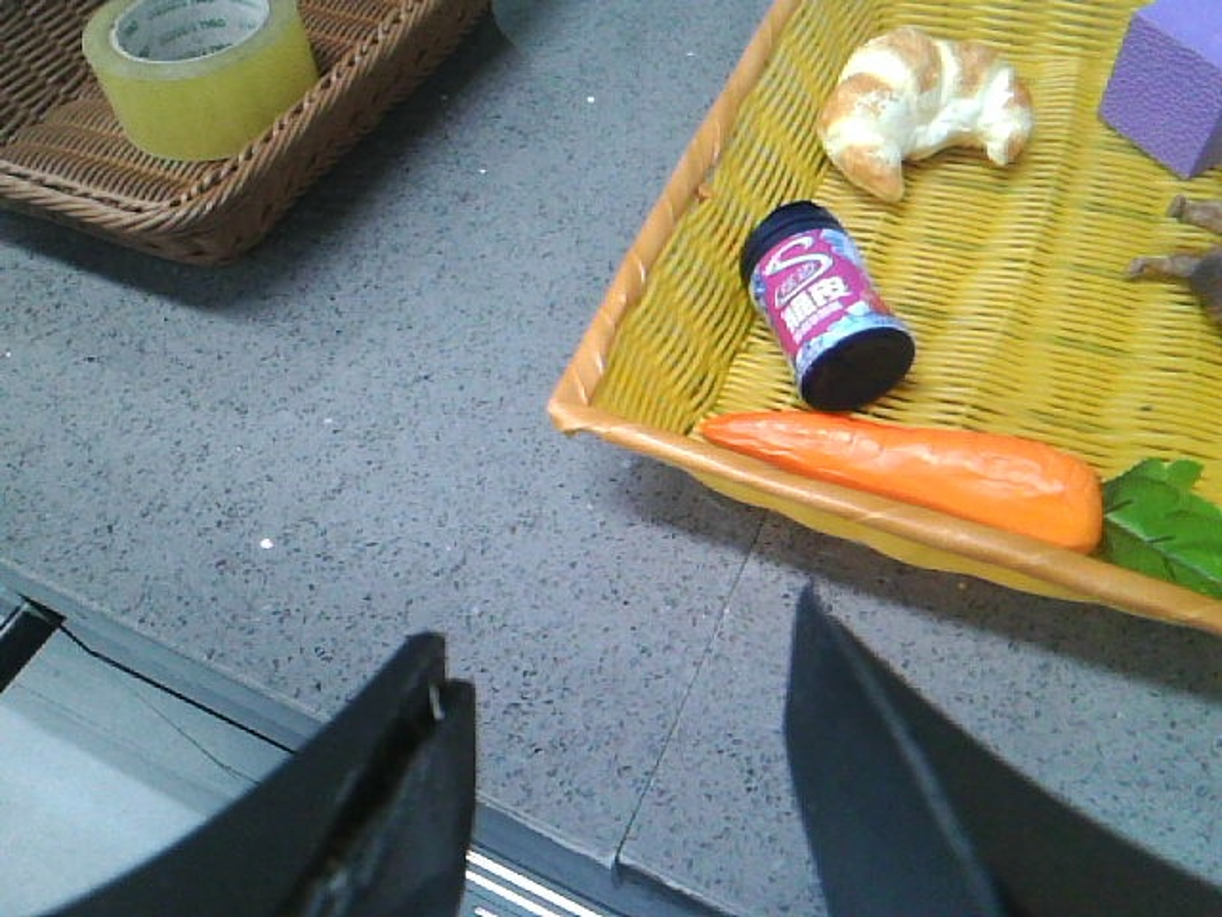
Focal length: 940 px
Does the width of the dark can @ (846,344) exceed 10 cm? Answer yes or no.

No.

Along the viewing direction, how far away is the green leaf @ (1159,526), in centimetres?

Roughly 30.8 cm.

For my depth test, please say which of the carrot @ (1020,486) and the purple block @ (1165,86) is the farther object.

The purple block.

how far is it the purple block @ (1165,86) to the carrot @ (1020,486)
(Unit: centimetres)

Roughly 24.7 cm.

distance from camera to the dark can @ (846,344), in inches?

Roughly 13.8 in.

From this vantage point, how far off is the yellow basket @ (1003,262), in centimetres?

Roughly 43.8 cm.

